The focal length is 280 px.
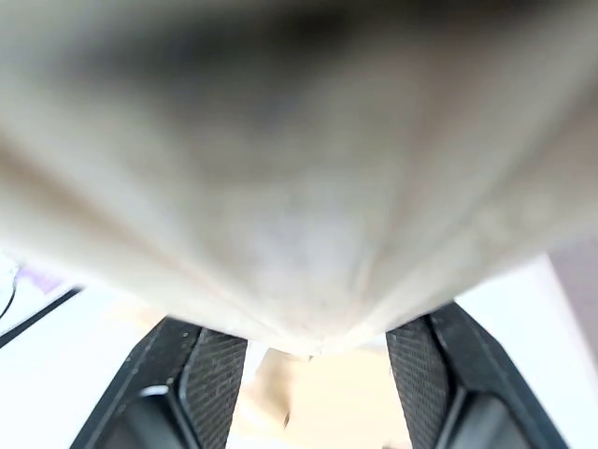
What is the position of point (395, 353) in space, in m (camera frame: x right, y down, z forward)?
(0.022, 0.027, 0.070)

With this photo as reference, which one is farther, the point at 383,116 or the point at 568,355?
the point at 568,355

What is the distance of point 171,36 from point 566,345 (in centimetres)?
48.6

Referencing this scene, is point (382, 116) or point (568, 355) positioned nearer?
point (382, 116)

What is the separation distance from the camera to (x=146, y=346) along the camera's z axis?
2.57 inches

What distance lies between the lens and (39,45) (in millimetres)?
83

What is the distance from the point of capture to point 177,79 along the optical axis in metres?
0.082

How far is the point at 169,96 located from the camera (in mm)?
84

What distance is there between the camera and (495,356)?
60 mm

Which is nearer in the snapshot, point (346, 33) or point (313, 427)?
point (346, 33)

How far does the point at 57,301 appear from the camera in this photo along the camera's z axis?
0.659m

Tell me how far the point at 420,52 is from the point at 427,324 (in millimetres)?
68

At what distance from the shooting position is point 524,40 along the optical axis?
74 mm

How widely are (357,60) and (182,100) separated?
0.051m

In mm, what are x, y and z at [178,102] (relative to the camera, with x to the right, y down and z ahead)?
(-38, -42, 85)

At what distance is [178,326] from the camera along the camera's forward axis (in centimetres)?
6.2

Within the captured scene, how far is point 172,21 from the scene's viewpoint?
0.249ft

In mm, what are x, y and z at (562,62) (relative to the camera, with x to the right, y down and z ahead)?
(71, -50, 77)

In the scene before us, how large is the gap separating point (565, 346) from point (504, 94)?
414mm
